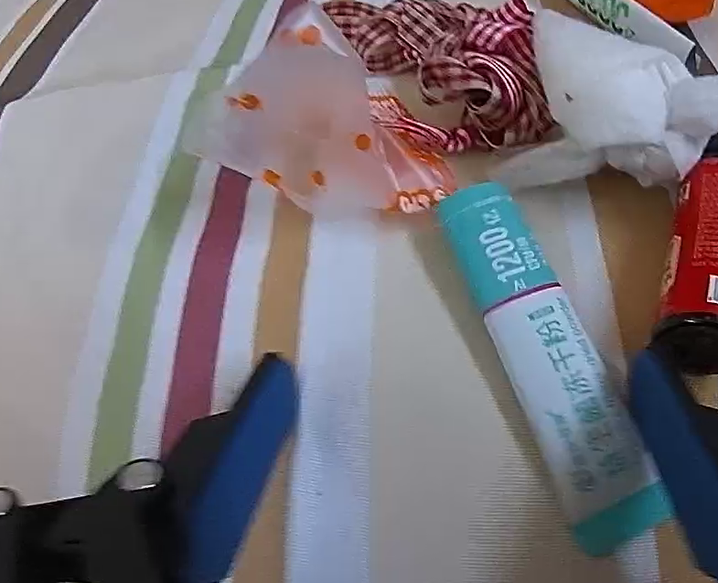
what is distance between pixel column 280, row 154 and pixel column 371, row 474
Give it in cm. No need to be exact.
8 centimetres
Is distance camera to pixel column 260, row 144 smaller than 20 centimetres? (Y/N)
Y
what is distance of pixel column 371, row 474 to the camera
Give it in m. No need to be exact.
0.11 metres
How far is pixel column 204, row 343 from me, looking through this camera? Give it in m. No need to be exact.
0.14 metres
